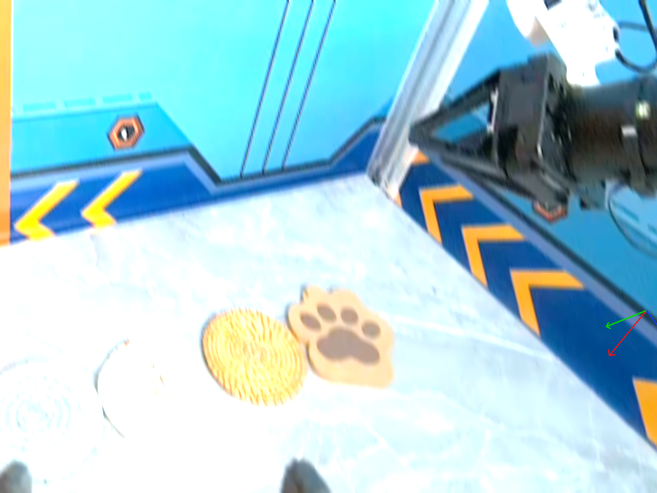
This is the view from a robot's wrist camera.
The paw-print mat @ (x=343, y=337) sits 68cm from the camera.
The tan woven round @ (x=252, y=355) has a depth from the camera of 62cm.
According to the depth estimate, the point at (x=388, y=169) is 98cm from the camera.
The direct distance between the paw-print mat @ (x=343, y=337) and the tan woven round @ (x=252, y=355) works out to 11cm.
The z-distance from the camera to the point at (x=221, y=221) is 75cm.
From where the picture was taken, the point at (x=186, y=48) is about 61cm away.
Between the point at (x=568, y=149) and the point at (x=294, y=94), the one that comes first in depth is the point at (x=568, y=149).
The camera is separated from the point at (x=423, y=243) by 86cm.
